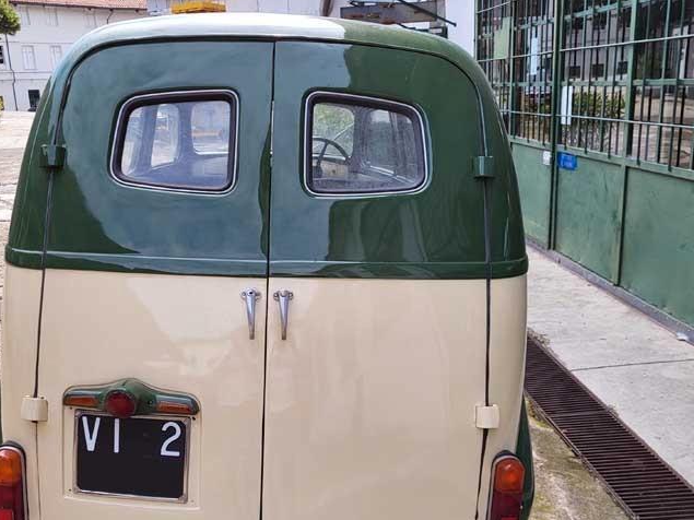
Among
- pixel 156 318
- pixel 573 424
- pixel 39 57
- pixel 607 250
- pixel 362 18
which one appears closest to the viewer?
pixel 156 318

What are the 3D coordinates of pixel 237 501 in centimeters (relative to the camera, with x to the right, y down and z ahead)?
(-33, 73, 228)

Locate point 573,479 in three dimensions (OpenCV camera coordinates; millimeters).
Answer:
(1095, 1065, 3798)

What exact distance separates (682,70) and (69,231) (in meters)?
4.79

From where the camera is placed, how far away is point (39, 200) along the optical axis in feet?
7.50

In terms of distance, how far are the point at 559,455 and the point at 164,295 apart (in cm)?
262

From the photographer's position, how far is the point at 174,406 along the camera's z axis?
222 cm

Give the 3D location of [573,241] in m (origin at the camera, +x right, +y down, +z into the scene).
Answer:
(2.18, -0.17, 7.68)

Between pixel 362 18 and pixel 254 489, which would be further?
pixel 362 18

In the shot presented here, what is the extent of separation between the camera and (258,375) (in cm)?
224

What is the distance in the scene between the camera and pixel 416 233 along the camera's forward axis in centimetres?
232

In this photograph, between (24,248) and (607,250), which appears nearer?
(24,248)

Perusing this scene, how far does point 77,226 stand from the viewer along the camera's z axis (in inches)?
88.8

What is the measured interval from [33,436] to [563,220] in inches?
256

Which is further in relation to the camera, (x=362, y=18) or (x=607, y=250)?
(x=362, y=18)

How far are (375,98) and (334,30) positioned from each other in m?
0.24

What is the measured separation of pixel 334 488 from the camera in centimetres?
231

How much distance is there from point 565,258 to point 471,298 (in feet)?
18.9

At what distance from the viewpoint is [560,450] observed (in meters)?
4.11

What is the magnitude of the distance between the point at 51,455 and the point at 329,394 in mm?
873

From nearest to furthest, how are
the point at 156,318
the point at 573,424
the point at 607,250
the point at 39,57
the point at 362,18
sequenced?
the point at 156,318
the point at 573,424
the point at 607,250
the point at 362,18
the point at 39,57

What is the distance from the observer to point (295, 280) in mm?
2227

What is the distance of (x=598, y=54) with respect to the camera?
7007 millimetres
